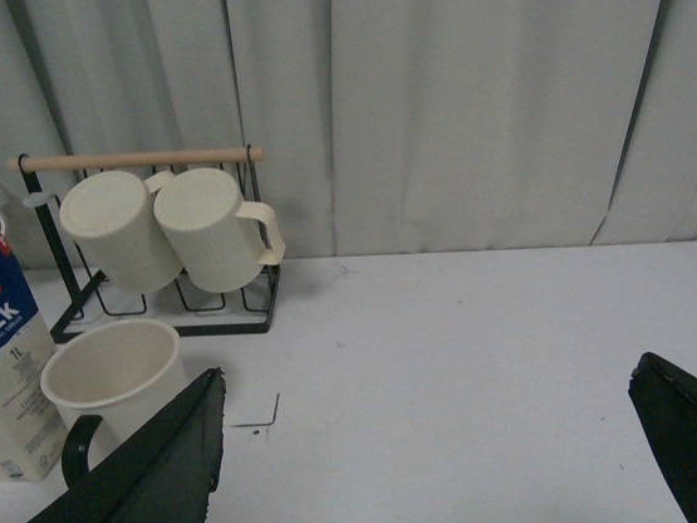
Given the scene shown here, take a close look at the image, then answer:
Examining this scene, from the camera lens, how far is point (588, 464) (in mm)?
375

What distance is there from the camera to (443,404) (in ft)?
1.428

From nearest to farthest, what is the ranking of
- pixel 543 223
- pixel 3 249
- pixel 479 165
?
pixel 3 249 < pixel 479 165 < pixel 543 223

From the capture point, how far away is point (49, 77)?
0.529 m

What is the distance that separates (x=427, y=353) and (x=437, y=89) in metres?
0.274

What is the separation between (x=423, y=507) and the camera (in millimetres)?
353

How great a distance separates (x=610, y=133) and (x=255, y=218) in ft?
1.324

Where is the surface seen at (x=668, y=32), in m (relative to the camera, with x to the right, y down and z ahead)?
(0.318, -0.228, 0.479)

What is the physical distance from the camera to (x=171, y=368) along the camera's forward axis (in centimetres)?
36.8

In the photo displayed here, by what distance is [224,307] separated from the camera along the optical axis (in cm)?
55.5

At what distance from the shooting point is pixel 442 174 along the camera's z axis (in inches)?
22.95

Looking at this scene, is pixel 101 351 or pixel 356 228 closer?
pixel 101 351

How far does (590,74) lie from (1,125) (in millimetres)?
622

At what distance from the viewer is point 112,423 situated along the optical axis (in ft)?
1.132

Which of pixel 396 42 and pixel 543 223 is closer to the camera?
pixel 396 42

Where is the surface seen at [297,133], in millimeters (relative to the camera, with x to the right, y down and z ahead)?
(-56, -140, 550)

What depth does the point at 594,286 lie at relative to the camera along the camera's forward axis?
58.3 cm

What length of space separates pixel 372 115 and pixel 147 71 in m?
0.234

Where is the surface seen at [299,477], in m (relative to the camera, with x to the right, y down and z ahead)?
(-0.037, 0.163, 0.380)

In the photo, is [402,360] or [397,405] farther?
[402,360]

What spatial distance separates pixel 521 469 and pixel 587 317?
225mm

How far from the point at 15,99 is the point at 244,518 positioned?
1.542 ft

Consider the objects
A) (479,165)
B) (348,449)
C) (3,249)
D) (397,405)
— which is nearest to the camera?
(3,249)
